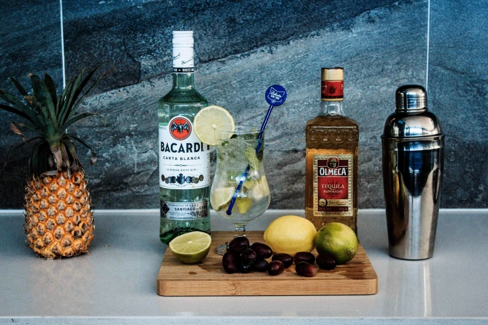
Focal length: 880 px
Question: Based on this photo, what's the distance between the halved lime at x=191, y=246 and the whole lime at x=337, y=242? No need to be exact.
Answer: around 20 centimeters

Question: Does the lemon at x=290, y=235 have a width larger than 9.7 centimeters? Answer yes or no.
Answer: no

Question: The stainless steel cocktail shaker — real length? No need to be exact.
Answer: around 24 centimeters

